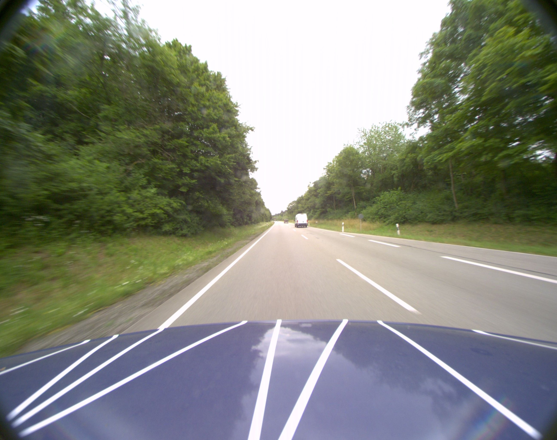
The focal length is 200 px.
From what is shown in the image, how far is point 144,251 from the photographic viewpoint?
908 cm

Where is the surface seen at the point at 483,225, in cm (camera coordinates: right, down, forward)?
(1405, 24, 1347)

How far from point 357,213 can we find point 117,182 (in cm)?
3186

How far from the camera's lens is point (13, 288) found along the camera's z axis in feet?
14.8

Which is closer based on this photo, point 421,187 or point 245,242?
point 245,242

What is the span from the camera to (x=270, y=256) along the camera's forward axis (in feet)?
29.3

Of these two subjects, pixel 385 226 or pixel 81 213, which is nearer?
pixel 81 213

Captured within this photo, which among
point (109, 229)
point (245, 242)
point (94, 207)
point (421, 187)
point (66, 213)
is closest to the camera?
point (66, 213)

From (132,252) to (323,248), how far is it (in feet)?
29.6

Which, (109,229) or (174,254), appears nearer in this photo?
(109,229)

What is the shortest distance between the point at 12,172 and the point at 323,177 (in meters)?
46.7

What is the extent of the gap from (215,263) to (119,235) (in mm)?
5202

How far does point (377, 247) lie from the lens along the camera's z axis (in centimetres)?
1051

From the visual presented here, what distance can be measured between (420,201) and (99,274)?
2576cm

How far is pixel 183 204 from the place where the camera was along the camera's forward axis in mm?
12580

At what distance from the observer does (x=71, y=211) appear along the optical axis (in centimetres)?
690

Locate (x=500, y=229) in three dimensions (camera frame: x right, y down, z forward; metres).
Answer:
(13.86, 0.44, 12.28)

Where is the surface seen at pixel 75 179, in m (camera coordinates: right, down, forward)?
(-7.33, -1.52, 7.03)

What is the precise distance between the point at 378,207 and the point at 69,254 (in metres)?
27.2

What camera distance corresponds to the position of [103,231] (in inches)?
327

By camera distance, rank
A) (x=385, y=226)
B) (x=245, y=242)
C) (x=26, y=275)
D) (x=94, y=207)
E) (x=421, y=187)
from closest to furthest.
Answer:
(x=26, y=275) → (x=94, y=207) → (x=245, y=242) → (x=385, y=226) → (x=421, y=187)

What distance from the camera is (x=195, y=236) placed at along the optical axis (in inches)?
624

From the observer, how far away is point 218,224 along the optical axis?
76.6 feet
